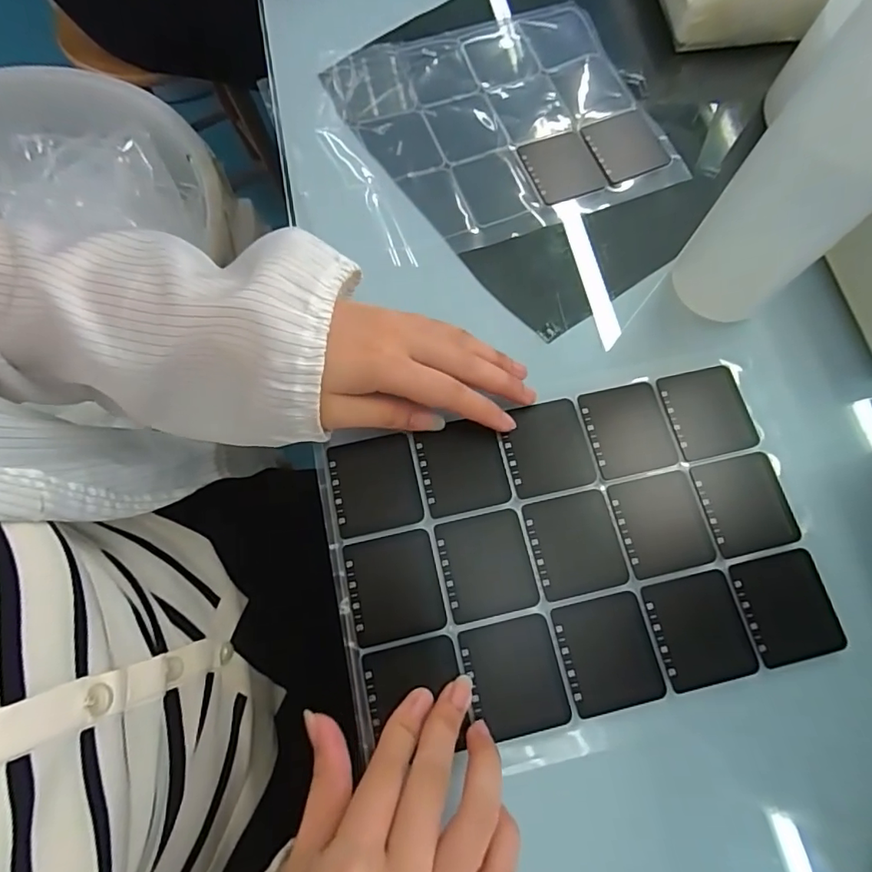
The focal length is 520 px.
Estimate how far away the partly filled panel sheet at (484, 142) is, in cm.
39.7
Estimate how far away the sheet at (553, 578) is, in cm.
29.9
